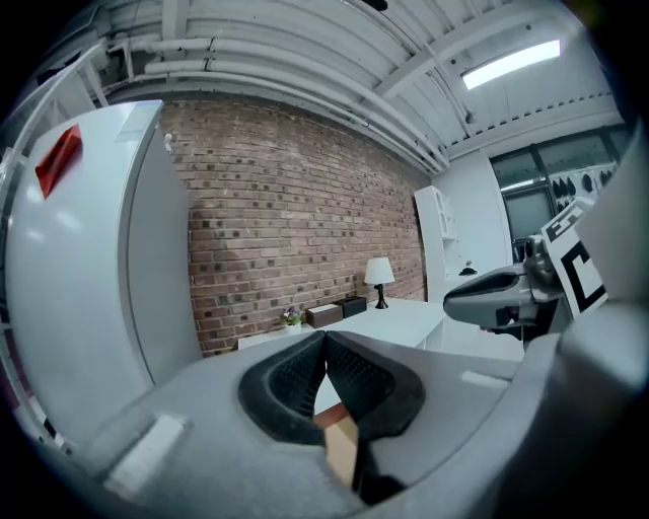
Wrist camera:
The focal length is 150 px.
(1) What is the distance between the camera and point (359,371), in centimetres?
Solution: roughly 7.2cm
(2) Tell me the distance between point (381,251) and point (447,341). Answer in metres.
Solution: roughly 1.116m
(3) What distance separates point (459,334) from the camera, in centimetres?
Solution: roughly 122.2cm
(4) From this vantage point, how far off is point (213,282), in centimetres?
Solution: roughly 70.3cm
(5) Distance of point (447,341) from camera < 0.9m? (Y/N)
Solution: N
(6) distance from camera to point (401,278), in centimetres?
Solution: roughly 154.6cm
